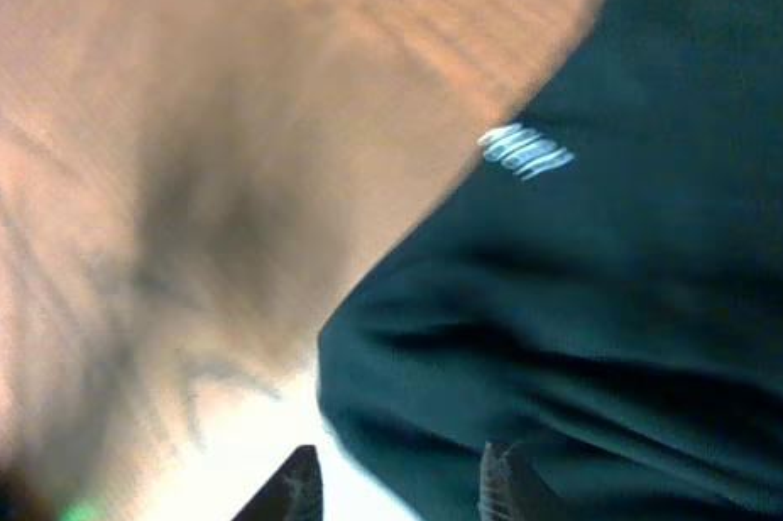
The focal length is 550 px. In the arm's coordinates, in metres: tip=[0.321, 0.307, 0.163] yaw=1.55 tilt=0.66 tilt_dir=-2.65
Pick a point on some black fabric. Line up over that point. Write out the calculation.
Black fabric: at (650, 313)
Where the gripper would land: (521, 413)
Error right in the image ~ 0.051 m
Error up in the image ~ 0.040 m
Image right, in the arm's axes = (cos(yaw), sin(yaw)) = (cos(1.55), sin(1.55)) = (0.021, 1.000)
Image up, in the arm's axes = (-sin(yaw), cos(yaw)) = (-1.000, 0.021)
Move = error right * image right + error up * image up = 0.051 * (0.021, 1.000) + 0.040 * (-1.000, 0.021) = (-0.039, 0.052) m
Goal = tip + move = (0.321, 0.307) + (-0.039, 0.052) = (0.282, 0.359) m
Distance to move = sqrt((-0.039)**2 + 0.052**2) = 0.065 m
Already lined up (within 0.02 m)? 0.065 >= 0.02, so no
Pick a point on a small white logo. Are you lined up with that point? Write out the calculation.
Small white logo: at (530, 154)
Where the gripper would land: (521, 413)
Error right in the image ~ 0.005 m
Error up in the image ~ 0.115 m
Image right, in the arm's axes = (cos(yaw), sin(yaw)) = (cos(1.55), sin(1.55)) = (0.021, 1.000)
Image up, in the arm's axes = (-sin(yaw), cos(yaw)) = (-1.000, 0.021)
Move = error right * image right + error up * image up = 0.005 * (0.021, 1.000) + 0.115 * (-1.000, 0.021) = (-0.115, 0.007) m
Goal = tip + move = (0.321, 0.307) + (-0.115, 0.007) = (0.206, 0.314) m
Distance to move = sqrt((-0.115)**2 + 0.007**2) = 0.115 m
Lined up (within 0.02 m)? 0.115 >= 0.02, so no
